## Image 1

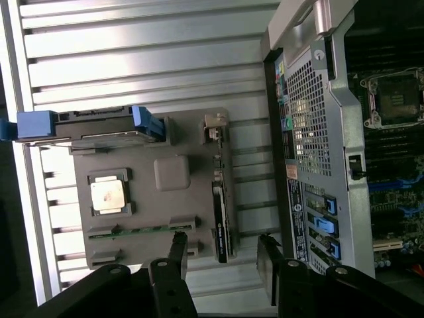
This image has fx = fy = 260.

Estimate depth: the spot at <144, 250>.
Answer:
14.4 in
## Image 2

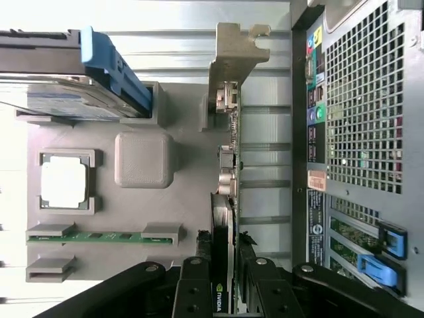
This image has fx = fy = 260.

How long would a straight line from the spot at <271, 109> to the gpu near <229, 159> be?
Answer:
6.1 in
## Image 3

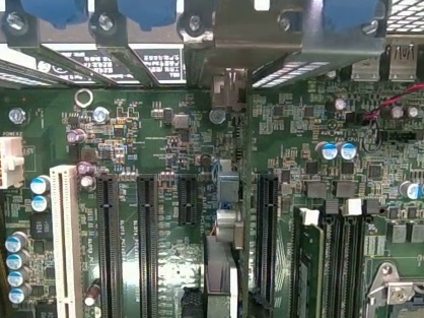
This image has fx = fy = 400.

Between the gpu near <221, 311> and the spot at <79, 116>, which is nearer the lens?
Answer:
the gpu near <221, 311>
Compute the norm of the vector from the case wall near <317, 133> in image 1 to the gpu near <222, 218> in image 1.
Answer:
5.3 in
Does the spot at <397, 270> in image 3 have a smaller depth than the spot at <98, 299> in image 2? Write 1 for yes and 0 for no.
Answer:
0
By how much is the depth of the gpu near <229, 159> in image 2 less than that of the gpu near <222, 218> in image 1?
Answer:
5.7 in
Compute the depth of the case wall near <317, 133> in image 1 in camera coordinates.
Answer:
9.9 in
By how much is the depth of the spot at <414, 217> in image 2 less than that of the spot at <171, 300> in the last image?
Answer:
3.1 in
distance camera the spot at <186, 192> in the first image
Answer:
14.4 in
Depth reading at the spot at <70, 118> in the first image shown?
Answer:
8.3 in
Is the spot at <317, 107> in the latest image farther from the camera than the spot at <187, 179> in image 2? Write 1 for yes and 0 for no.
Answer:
0
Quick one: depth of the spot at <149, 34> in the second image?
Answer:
10.8 in
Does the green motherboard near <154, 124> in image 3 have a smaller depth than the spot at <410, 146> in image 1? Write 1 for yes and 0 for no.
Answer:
1
